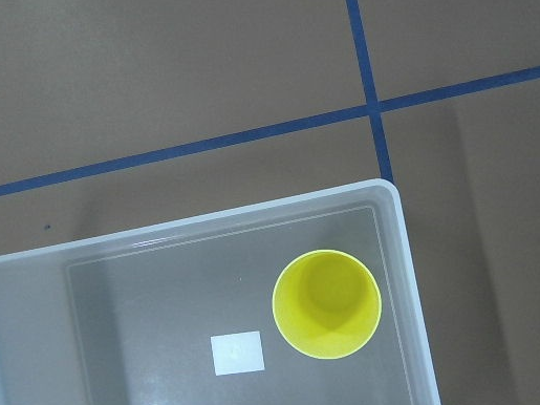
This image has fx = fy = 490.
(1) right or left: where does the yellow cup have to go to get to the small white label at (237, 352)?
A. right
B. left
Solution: B
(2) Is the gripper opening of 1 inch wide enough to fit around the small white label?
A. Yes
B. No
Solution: B
